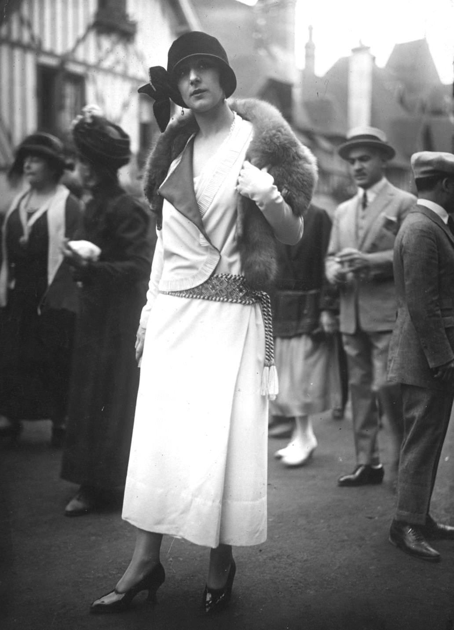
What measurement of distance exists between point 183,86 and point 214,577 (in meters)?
1.95

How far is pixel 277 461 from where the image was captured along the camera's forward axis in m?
5.05

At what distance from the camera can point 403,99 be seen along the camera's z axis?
20.8 meters

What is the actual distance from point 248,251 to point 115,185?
1593mm

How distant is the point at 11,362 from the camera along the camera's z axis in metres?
5.34

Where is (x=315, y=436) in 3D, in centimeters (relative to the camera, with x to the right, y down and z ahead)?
(73, 100, 585)

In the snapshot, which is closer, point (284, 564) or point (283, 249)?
point (284, 564)

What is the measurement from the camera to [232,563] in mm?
2896

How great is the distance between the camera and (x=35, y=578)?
2.99 metres

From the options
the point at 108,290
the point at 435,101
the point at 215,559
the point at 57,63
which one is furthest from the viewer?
the point at 435,101

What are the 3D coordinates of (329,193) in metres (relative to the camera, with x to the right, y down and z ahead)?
(3.04, -3.62, 21.09)

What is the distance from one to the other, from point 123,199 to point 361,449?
7.05 ft

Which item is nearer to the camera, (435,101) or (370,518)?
(370,518)

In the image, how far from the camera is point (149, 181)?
2992 millimetres

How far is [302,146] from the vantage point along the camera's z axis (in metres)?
2.85

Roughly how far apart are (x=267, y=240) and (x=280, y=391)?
273cm

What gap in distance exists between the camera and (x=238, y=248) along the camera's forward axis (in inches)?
110

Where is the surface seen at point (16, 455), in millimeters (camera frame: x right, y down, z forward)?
(-1465, 979, 4945)

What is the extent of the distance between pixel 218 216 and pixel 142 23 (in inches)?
247

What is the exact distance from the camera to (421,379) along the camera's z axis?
3.38m

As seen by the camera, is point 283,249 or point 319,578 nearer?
point 319,578

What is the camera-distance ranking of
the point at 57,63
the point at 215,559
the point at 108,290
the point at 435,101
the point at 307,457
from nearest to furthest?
the point at 215,559 → the point at 108,290 → the point at 307,457 → the point at 57,63 → the point at 435,101

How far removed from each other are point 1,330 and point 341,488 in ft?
9.13
